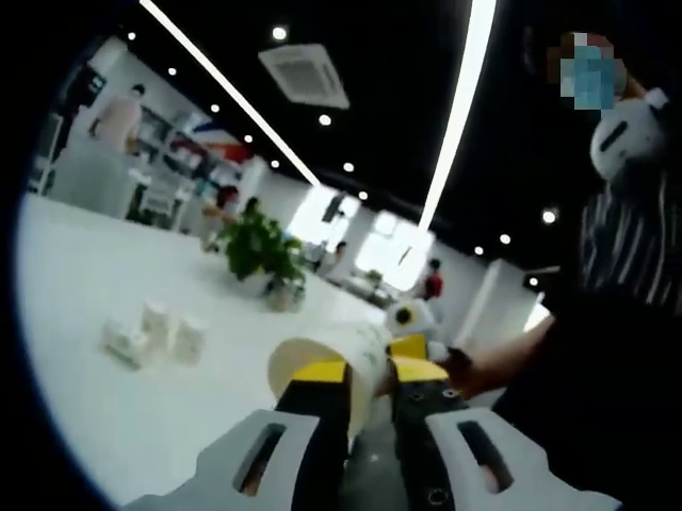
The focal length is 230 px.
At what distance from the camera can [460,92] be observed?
1293 mm

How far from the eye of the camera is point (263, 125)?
11.185ft

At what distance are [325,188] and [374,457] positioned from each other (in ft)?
19.790

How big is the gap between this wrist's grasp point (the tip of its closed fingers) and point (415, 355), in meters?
0.064

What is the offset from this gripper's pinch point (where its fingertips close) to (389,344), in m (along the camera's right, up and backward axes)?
(0.020, -0.008, -0.031)

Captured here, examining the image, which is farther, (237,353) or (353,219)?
(353,219)

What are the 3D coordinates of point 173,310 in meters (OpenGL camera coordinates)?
(-0.473, -0.119, -0.401)

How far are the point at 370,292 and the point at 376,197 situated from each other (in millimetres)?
2961

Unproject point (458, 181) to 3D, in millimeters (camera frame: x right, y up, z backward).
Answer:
(1535, 1322, -3335)

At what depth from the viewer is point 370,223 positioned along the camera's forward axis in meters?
5.636

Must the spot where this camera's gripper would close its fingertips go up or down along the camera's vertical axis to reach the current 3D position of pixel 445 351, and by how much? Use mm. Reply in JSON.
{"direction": "down", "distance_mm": 43}

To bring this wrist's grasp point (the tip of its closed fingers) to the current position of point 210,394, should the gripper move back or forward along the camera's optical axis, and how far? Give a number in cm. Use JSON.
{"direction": "forward", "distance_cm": 14.6}

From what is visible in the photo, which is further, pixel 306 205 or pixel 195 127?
pixel 306 205

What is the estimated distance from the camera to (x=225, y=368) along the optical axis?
35.7cm

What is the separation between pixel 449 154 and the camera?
2244mm

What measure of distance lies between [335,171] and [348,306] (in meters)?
4.429

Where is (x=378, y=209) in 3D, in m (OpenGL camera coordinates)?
(0.354, 1.356, -5.702)

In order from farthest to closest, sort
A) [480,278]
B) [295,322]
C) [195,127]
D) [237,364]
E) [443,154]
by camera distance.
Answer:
[480,278] > [195,127] > [443,154] > [295,322] > [237,364]

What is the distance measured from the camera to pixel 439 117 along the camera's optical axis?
226.8 cm

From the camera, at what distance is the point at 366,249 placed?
5.510 meters

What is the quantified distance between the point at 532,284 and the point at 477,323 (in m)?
1.741

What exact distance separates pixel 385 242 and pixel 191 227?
4.288m

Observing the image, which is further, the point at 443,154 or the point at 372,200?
the point at 372,200

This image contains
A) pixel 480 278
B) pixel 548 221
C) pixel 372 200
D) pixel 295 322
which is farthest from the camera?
pixel 372 200

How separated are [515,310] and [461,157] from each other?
3.793 meters

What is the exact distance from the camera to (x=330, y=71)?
158.2cm

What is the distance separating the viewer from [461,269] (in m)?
5.213
